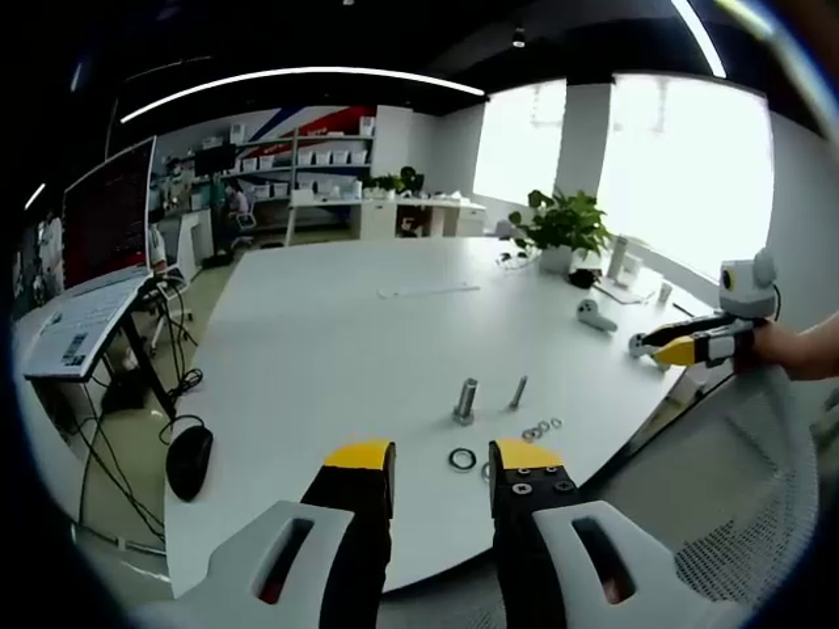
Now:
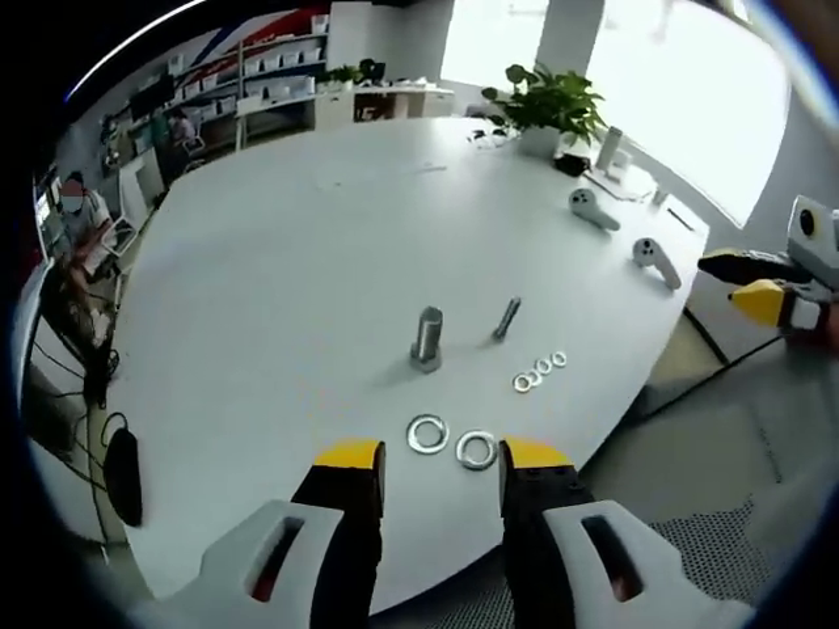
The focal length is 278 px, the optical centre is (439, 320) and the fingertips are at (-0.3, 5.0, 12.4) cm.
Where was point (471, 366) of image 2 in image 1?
[494, 423]
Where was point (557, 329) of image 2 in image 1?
[558, 403]
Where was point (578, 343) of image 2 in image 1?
[573, 413]
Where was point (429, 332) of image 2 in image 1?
[469, 394]
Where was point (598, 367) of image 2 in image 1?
[587, 429]
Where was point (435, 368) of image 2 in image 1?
[470, 423]
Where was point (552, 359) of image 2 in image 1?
[552, 422]
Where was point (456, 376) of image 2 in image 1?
[483, 429]
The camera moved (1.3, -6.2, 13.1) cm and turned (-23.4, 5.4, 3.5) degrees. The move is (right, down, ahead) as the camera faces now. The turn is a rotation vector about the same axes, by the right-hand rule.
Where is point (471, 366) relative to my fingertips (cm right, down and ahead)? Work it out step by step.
Match in image 1: (494, 423)
Lens distortion: too large to triangulate
Depth ≈ 26.9 cm
Right of the camera = (x - centre x) × depth / focal length = (471 - 439) × 26.9 / 278 = 3.1 cm
Down from the camera = (y - centre y) × depth / focal length = (366 - 320) × 26.9 / 278 = 4.5 cm
From the fingertips = (right, down, depth) - fingertips = (3.1, 4.5, 26.9) - (-0.3, 5.0, 12.4) = (3.4, -0.5, 14.5) cm
Would the fingertips close on that exact spot? no
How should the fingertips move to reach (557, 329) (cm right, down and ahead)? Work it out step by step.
Match in image 1: (558, 403)
Lens distortion: too large to triangulate
Depth ≈ 31.3 cm
Right of the camera ≈ 14.2 cm
Down from the camera ≈ 1.1 cm
From the fingertips = (right, down, depth) - fingertips = (14.2, 1.1, 31.3) - (-0.3, 5.0, 12.4) = (14.5, -3.9, 18.9) cm
Would the fingertips close on that exact spot? no
